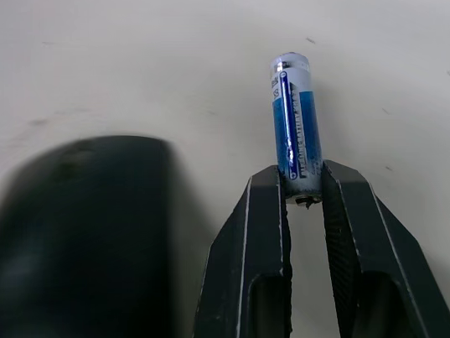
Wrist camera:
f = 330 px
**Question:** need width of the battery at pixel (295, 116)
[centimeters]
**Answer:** 1.3 centimeters

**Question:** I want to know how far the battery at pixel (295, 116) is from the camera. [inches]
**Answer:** 4.0 inches

